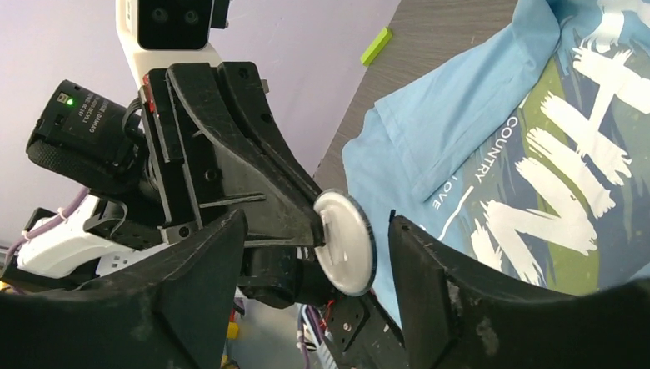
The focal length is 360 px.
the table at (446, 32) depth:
20.0 in
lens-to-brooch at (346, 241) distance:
5.6 in
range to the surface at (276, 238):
6.7 in
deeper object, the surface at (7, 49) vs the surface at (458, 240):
the surface at (7, 49)
